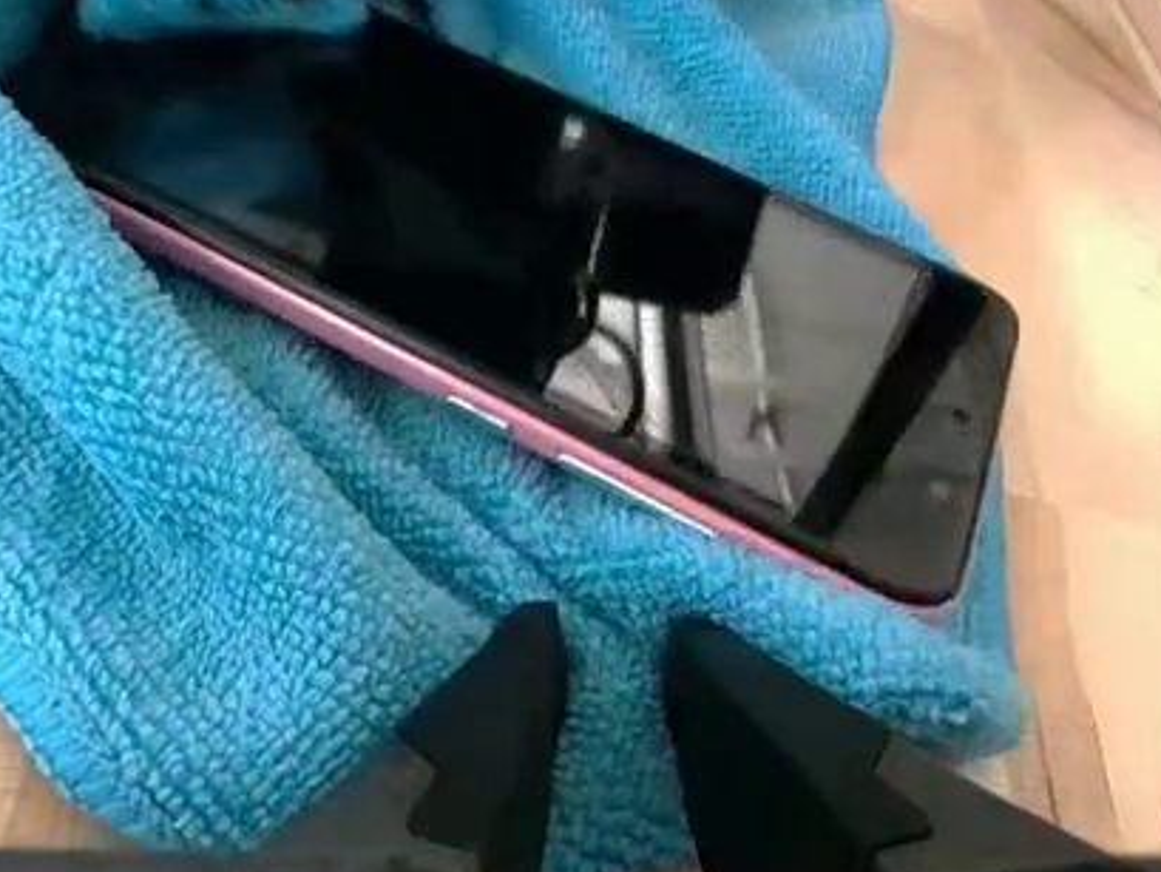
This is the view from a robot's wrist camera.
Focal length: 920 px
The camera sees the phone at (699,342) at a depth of 12.7cm.
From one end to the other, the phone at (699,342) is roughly 15.4cm.
